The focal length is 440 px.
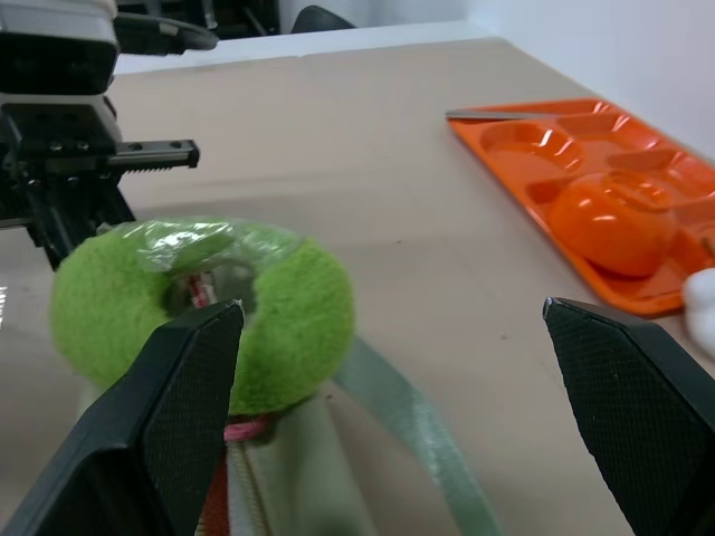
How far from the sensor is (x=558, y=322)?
97 millimetres

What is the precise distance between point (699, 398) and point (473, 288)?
0.862 ft

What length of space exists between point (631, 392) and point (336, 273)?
87 mm

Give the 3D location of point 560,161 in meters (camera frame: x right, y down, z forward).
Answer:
(0.223, -0.115, 0.469)

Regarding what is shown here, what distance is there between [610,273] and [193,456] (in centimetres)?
34.4

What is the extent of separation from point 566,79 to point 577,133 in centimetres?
18.5

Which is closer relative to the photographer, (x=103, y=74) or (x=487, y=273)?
(x=103, y=74)

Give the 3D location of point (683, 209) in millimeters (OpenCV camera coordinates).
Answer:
(288, -52, 379)

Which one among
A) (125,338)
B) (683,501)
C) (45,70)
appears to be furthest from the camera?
(45,70)

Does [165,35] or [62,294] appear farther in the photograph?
[165,35]

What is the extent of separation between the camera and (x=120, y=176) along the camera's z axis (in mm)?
204

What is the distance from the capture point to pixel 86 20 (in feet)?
0.57

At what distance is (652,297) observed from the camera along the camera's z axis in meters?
0.31

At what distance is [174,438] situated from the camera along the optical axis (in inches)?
2.55

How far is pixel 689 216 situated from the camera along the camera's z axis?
0.38 metres

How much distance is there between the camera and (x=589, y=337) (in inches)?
3.32

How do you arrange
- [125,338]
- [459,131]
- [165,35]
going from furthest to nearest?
1. [459,131]
2. [165,35]
3. [125,338]

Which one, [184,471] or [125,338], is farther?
[125,338]

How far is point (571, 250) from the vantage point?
34.1 cm

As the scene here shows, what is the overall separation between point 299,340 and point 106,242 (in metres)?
0.07

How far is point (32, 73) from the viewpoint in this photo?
172 mm

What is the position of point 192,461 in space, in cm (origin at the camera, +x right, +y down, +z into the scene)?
(-2.6, 3.1, 7.1)

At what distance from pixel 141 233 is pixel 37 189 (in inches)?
3.07
